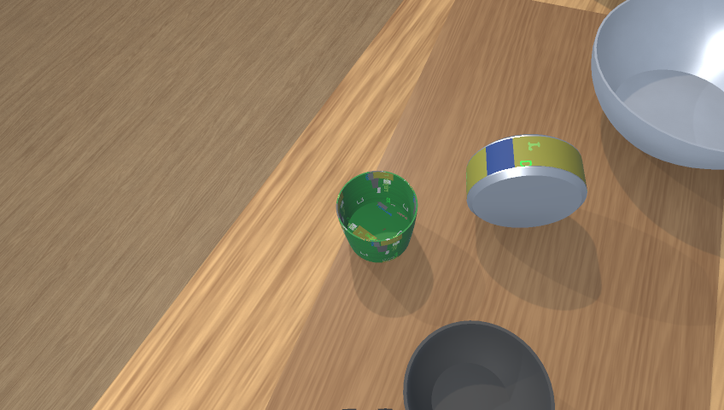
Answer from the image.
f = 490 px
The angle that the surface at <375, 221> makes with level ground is 0°.
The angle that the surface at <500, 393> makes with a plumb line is 90°.
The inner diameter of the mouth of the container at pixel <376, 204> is 59mm.
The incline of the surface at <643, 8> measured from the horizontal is 75°.
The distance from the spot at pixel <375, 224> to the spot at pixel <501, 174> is 113mm.
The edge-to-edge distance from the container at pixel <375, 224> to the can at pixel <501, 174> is 38mm.
